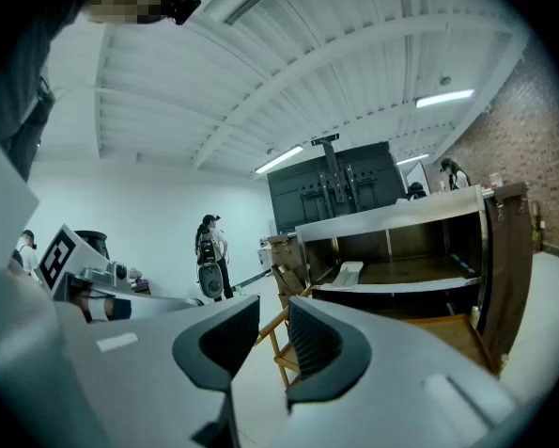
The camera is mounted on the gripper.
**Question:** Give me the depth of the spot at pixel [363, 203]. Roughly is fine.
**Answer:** about 1.0 m

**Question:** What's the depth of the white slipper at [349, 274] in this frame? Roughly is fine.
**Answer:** about 0.6 m

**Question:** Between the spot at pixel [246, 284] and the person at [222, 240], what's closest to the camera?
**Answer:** the person at [222, 240]

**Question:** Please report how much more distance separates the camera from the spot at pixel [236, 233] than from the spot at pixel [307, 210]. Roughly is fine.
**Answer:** about 1.7 m

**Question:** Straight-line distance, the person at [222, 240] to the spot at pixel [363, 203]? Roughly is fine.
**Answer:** about 1.7 m

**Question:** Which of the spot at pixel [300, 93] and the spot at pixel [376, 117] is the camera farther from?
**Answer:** the spot at pixel [376, 117]

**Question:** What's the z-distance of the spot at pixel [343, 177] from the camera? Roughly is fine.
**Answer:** about 1.0 m

